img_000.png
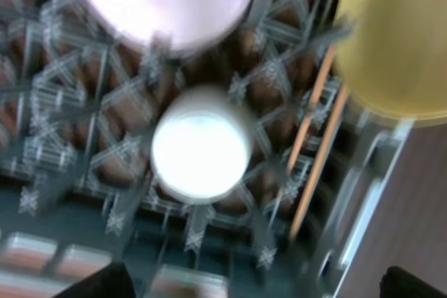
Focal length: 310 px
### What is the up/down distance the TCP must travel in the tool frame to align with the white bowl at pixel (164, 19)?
3 inches up

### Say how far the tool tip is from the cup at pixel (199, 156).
4 inches

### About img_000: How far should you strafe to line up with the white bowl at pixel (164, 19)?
2 inches left

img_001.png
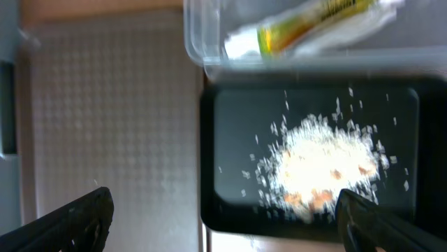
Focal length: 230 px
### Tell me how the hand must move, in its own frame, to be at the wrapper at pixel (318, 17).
4 inches right, 3 inches up and 8 inches forward

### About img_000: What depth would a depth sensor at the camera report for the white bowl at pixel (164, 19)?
7 inches

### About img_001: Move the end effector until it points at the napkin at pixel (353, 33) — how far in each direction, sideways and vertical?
6 inches right and 2 inches up

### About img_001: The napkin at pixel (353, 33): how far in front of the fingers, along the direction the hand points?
8 inches

